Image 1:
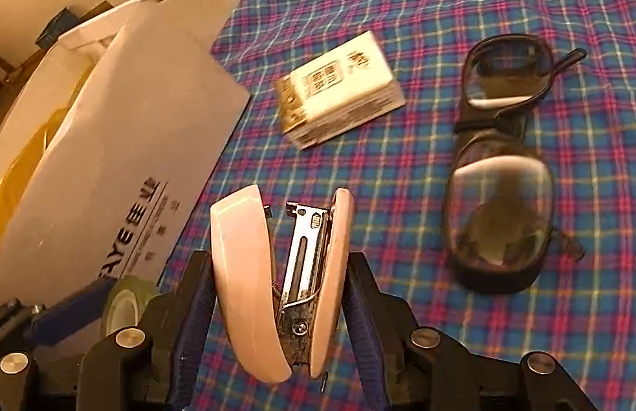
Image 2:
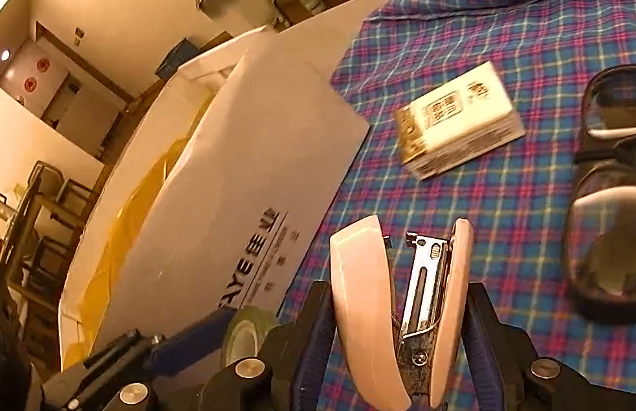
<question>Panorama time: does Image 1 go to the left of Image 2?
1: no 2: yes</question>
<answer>1</answer>
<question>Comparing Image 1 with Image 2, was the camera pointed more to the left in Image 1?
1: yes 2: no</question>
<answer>2</answer>
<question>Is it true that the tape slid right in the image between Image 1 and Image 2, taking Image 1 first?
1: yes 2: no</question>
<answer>1</answer>
